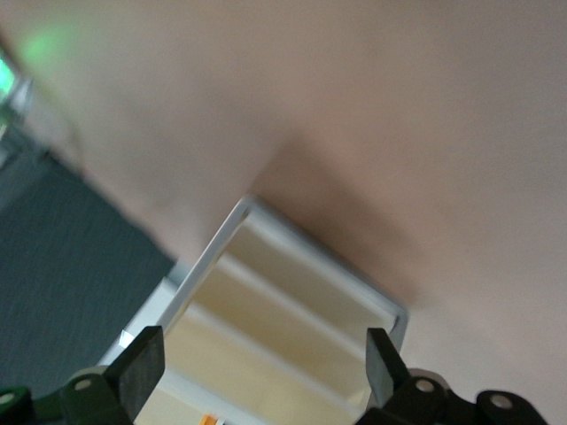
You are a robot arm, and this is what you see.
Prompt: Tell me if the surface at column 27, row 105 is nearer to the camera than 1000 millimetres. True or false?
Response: true

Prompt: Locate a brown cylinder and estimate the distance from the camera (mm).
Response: I can't find the brown cylinder in this picture.

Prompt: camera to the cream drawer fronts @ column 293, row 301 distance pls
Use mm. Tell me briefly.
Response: 422 millimetres from the camera.

